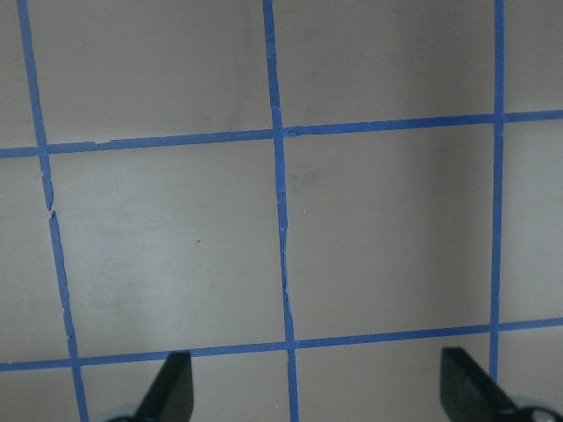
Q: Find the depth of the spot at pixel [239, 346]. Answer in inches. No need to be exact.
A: Roughly 18 inches.
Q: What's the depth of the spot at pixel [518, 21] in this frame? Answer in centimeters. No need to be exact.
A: Roughly 42 centimeters.
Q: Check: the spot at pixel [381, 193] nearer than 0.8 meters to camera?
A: Yes.
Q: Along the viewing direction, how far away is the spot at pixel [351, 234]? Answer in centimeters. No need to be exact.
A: Roughly 45 centimeters.
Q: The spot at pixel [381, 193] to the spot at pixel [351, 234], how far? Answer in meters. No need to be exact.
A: Roughly 0.05 meters.
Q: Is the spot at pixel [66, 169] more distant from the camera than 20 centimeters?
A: Yes.
